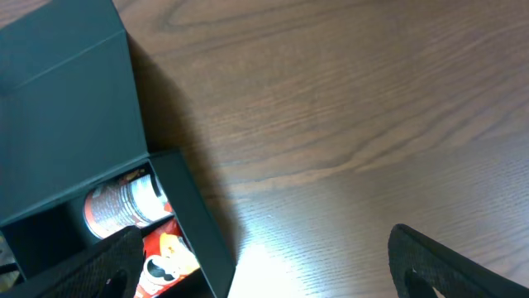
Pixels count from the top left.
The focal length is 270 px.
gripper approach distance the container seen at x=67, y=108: 24.1 centimetres.
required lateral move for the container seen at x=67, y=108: Left.
